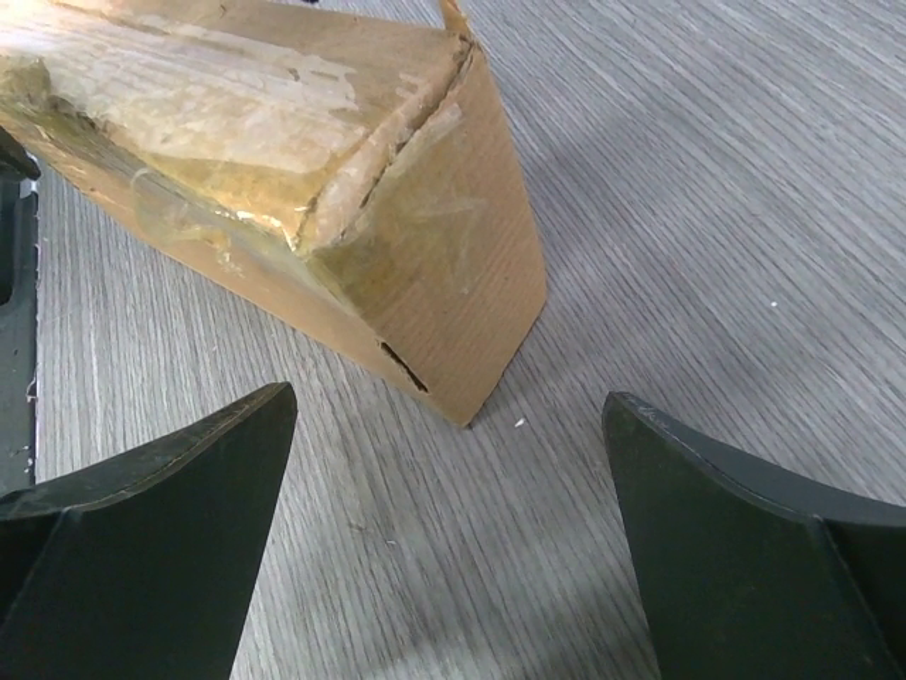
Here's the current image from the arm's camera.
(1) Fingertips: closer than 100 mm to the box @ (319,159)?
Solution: Yes
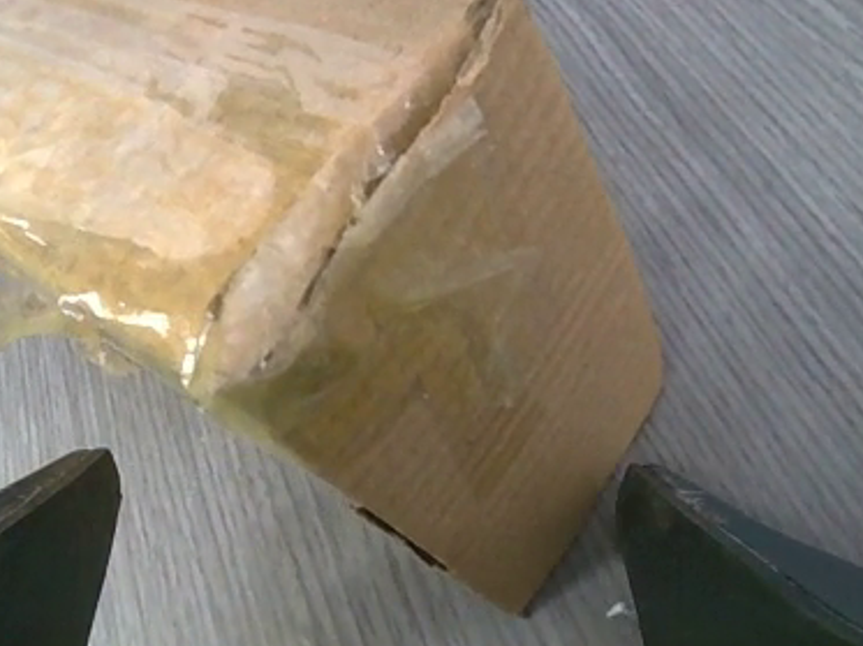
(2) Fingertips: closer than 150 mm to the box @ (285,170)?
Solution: Yes
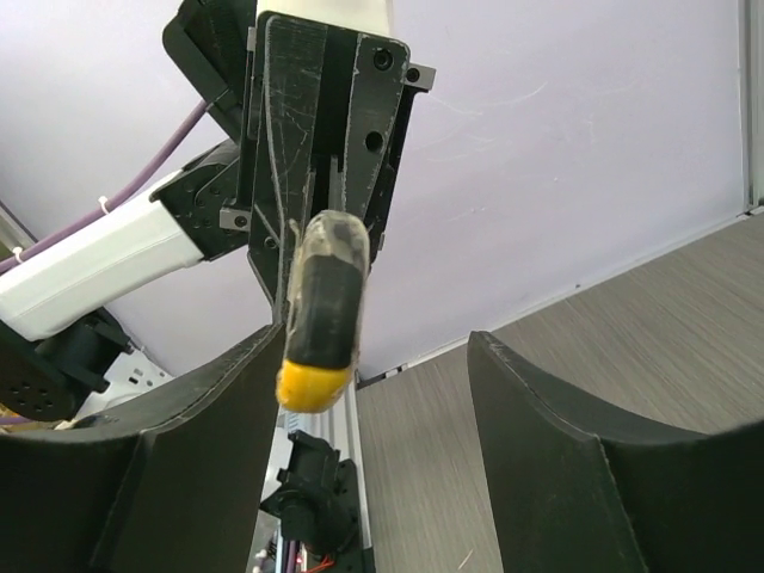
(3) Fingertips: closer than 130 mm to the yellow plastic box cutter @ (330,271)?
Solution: Yes
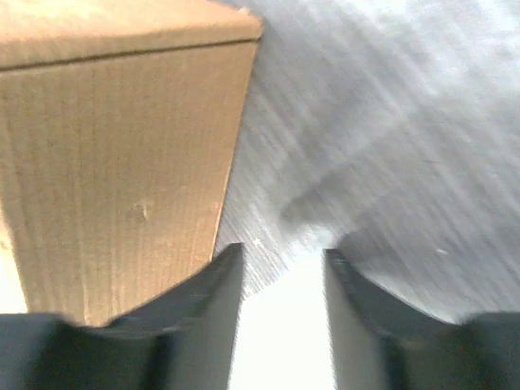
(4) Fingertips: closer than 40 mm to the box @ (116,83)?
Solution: No
